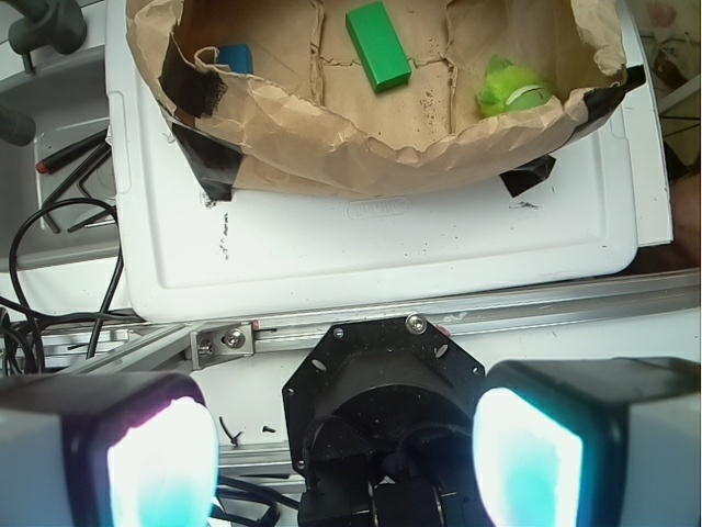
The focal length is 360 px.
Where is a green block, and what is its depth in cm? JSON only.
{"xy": [378, 45], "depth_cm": 26.8}
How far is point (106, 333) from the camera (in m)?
0.314
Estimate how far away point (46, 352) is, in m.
0.322
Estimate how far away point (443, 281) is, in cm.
28.1
